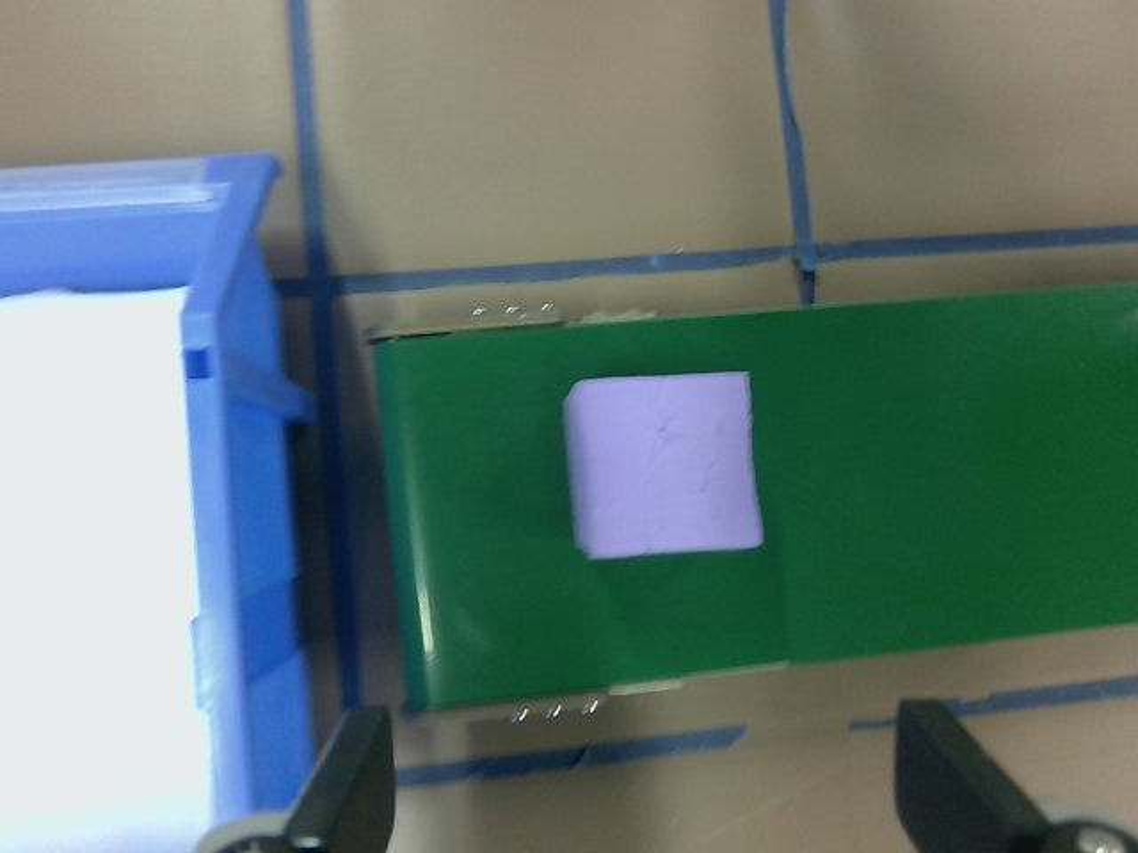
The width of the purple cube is 2.8 inches.
